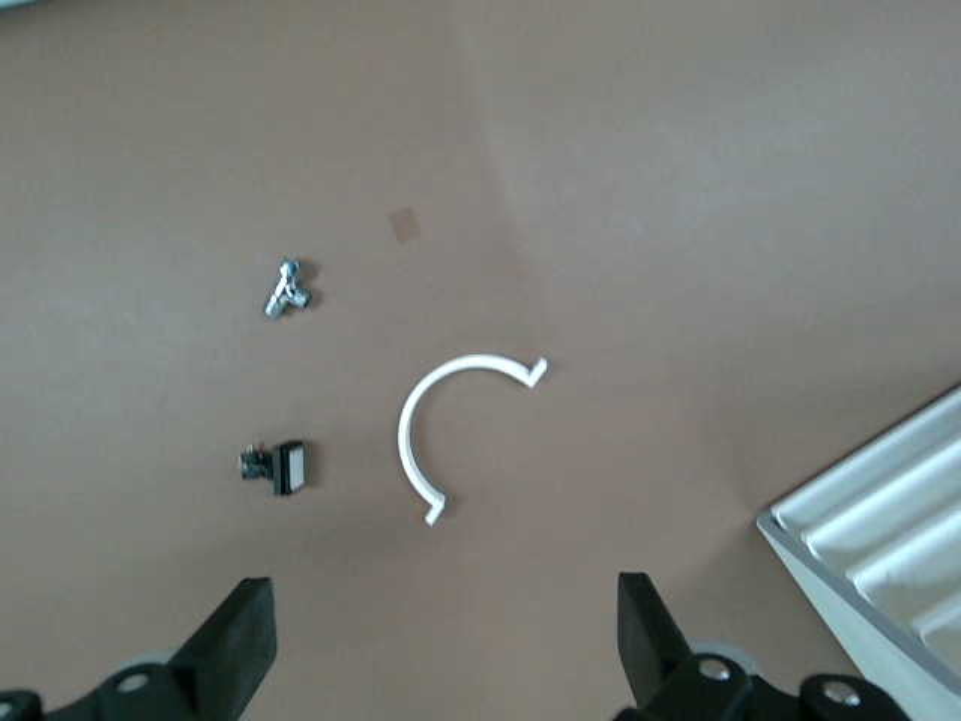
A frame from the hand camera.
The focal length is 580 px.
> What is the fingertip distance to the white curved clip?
16.4 inches
